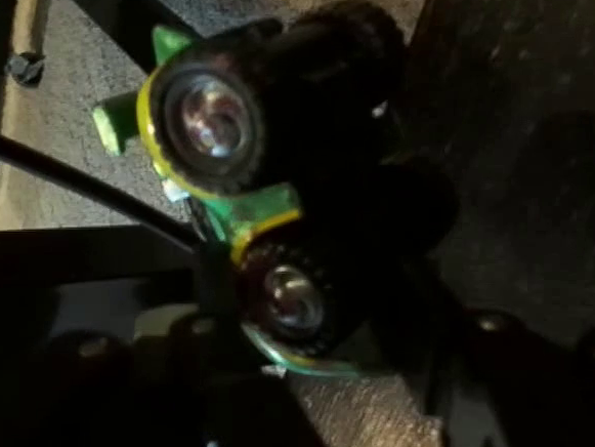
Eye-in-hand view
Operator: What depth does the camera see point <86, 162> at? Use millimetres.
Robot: 1309 millimetres
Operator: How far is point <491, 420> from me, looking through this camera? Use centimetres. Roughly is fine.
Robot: 10 centimetres
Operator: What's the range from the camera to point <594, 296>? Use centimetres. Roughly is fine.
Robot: 21 centimetres
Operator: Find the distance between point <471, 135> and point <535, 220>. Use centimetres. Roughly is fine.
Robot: 3 centimetres
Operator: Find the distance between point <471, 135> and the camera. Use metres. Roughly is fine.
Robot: 0.23 metres
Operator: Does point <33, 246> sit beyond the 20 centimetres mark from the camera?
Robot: Yes
